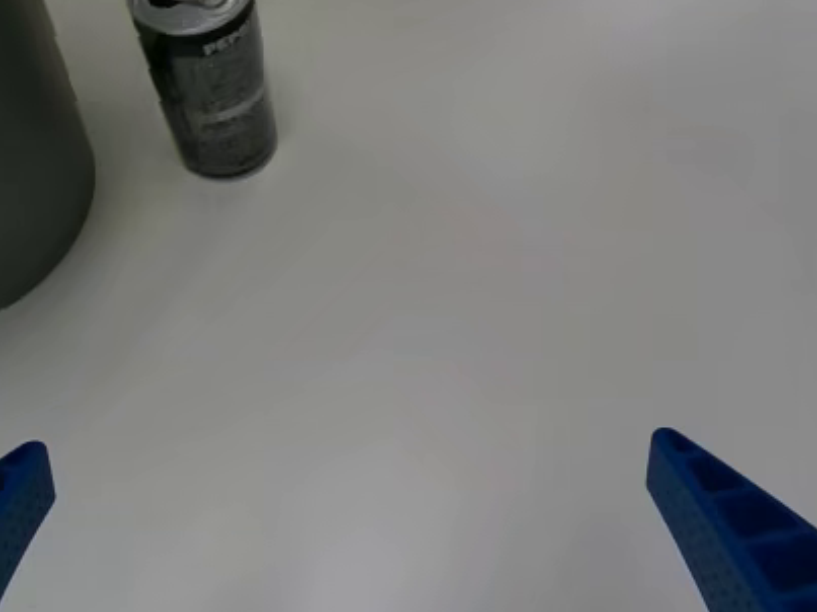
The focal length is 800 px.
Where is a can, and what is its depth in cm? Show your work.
Position in the image: (199, 35)
Edge pixels: (152, 80), (262, 44)
Apparent size = sqrt((262 - 152)^2 + (80 - 44)^2) = 116 px
Actual size ≈ 5.1 cm
Distance = focal length * actual size / apparent size = 800 * 5.1 / 116 = 35.2 cm
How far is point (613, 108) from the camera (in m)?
0.423
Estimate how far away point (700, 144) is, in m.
0.409
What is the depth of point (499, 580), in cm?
30.4
